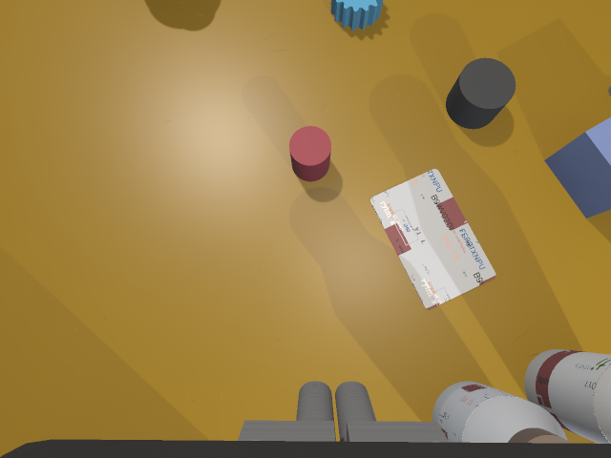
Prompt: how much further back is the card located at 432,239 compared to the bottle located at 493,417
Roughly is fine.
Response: 9 centimetres

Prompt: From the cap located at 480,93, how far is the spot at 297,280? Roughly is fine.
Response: 17 centimetres

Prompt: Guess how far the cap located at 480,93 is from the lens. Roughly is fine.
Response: 29 centimetres

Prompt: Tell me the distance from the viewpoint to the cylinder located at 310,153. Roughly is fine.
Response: 29 centimetres

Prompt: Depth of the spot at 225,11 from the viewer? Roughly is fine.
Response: 35 centimetres

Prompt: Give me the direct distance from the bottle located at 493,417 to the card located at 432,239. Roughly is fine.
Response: 12 centimetres

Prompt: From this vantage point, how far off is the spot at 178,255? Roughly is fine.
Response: 31 centimetres

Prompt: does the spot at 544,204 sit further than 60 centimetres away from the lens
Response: no

